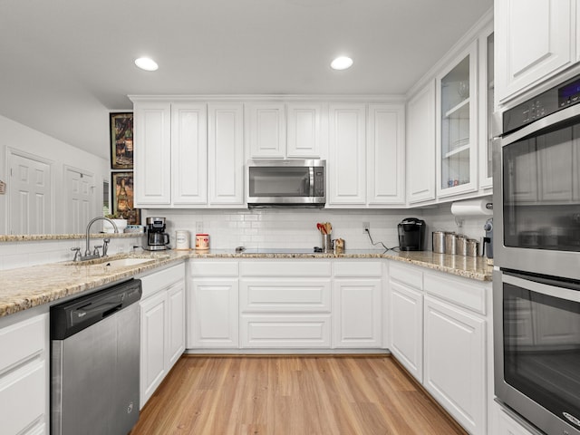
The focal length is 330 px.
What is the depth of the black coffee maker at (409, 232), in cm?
316.4
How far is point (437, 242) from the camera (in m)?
2.824
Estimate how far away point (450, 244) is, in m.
2.678
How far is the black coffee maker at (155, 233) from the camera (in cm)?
323.6
